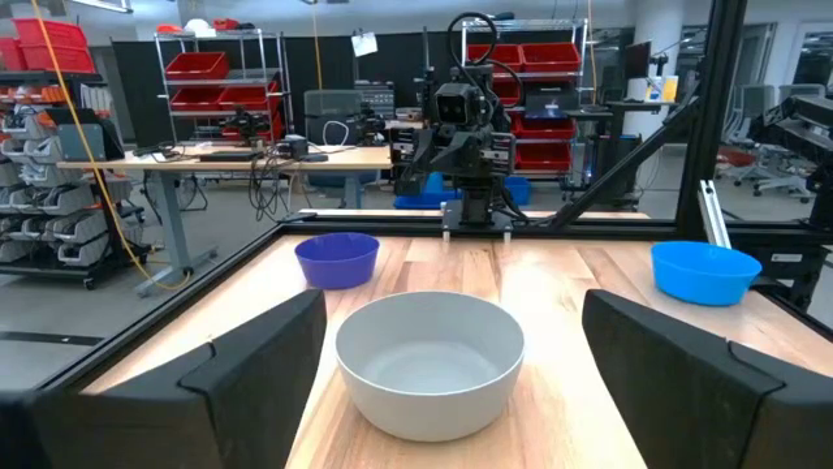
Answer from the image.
[request] How far should the end effector advance along its axis to be level with the grey bowl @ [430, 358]? Answer in millimeters.
[reply] 247 millimeters
[request] Where do I need to move, side to side and up and down, to be pointing at the grey bowl? Answer in millimeters.
[reply] left by 1 millimeter, then down by 193 millimeters
